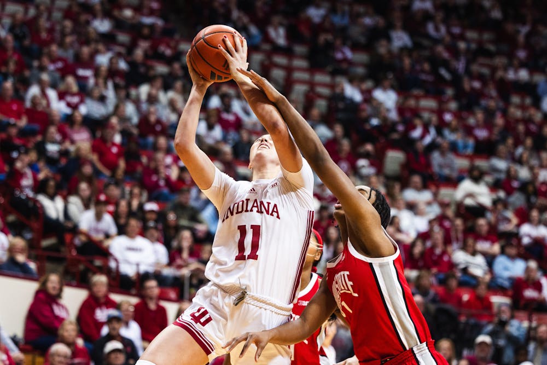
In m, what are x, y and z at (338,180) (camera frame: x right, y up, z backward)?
(0.34, 0.01, -4.10)

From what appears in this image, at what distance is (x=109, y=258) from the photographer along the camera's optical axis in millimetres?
10430

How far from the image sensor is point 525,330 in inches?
439

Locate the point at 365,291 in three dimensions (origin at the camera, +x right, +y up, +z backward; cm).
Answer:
(48, -57, -411)

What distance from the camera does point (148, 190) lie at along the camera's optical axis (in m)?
12.6

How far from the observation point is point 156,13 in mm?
18531

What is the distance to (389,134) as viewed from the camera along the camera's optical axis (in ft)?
56.3

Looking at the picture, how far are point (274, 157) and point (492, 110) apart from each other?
15.4m

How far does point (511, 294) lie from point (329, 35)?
31.5ft

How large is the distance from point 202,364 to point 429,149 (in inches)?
529

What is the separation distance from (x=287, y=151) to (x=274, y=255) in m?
0.62

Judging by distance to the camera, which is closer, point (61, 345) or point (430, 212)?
point (61, 345)

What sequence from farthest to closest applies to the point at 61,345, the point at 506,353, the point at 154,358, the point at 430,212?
the point at 430,212
the point at 506,353
the point at 61,345
the point at 154,358

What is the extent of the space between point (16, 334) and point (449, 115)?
12567 mm

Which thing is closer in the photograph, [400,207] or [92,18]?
[400,207]

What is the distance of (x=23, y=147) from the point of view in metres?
11.4

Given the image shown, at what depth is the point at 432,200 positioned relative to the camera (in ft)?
50.5

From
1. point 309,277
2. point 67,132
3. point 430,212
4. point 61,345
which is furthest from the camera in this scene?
point 430,212

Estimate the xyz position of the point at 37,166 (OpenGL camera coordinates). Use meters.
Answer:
(-3.38, 0.24, -11.37)

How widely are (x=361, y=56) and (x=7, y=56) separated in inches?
386

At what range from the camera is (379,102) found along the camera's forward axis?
18.2 meters

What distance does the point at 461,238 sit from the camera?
1397cm
